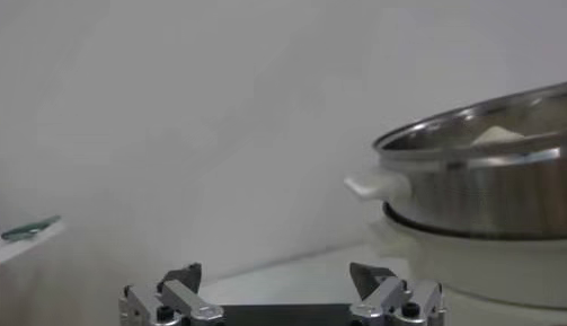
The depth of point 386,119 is 0.698 m.
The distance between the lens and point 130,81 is 0.681 m.
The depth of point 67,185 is 0.704 m.
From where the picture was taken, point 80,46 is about 0.672 m away.
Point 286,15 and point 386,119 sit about 0.258 m from each other.
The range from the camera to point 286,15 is 0.671 m.
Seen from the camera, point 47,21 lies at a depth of 0.667 m.
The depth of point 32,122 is 0.688 m.
